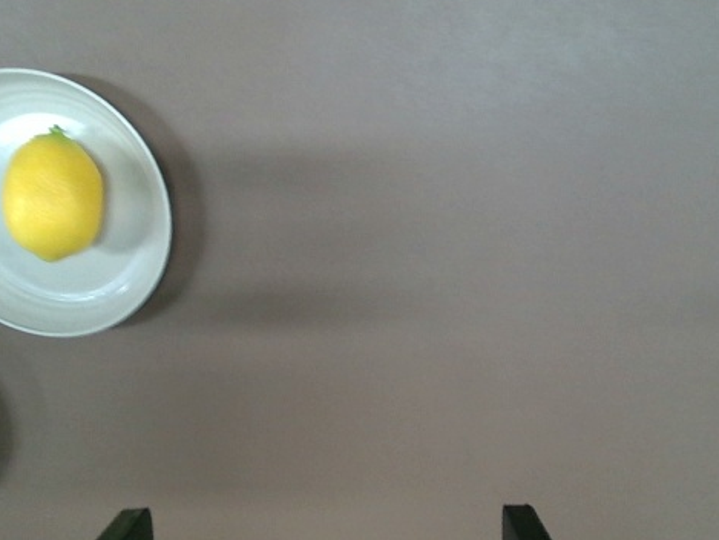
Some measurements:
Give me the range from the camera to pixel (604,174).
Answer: 17.0 in
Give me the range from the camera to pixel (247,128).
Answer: 17.3 in
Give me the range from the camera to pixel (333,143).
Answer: 17.3 in
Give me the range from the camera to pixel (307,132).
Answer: 17.2 in
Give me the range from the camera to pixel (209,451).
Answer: 20.4 in
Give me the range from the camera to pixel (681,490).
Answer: 19.7 in
